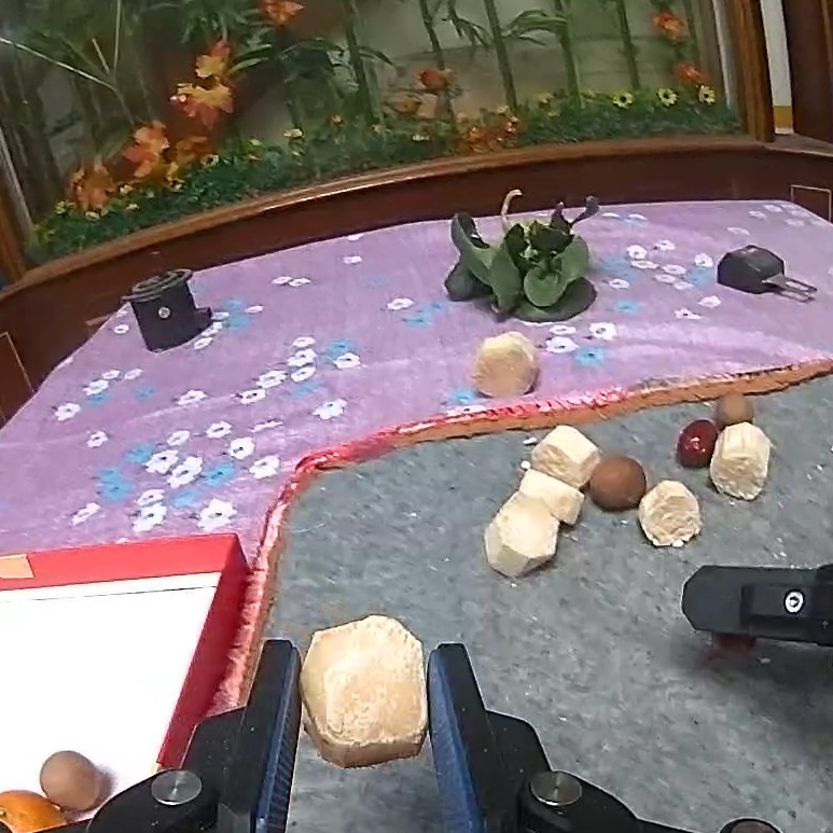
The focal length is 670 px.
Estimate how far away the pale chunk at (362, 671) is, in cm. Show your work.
True span ≈ 2.7 cm
Edge pixels: (360, 619), (366, 768)
Apparent span = √((366 - 360)² + (768 - 619)²) = 149 px
Distance = focal length × true span / apparent span = 670 × 2.7 / 149 = 12.1 cm
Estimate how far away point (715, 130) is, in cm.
121.0
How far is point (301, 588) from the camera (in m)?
0.281
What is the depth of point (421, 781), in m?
0.196
